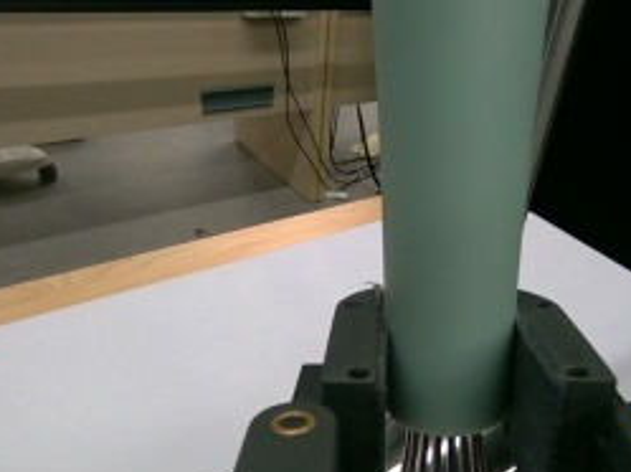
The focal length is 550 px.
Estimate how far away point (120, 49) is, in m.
1.256
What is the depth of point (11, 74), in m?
1.167
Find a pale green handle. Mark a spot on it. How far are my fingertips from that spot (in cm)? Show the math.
Where the fingertips would meet: pixel (432, 341), depth ≈ 11.4 cm
Pale green handle: pixel (457, 46), depth ≈ 7.2 cm
Forward = object depth − fingertip depth = 7.2 − 11.4 = -4.2 cm
Right of the fingertips ≈ 0.0 cm
Down from the fingertips ≈ -4.1 cm
Total distance = √(forward² + right² + down²) = √((-4.2)² + 0.0² + (-4.1)²) = 5.9 cm
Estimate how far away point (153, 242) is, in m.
1.550
